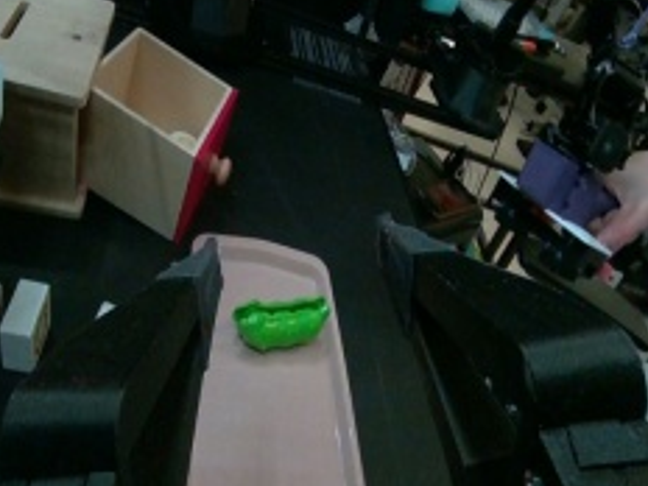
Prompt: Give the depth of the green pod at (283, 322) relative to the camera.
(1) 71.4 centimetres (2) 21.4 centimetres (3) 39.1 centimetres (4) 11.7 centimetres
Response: (3)

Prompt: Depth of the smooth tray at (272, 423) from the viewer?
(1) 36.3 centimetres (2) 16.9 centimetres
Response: (1)

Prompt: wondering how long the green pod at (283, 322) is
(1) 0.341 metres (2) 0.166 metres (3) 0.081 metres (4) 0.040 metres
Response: (3)

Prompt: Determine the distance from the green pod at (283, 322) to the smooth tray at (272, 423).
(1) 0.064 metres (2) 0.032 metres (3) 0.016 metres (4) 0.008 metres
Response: (1)

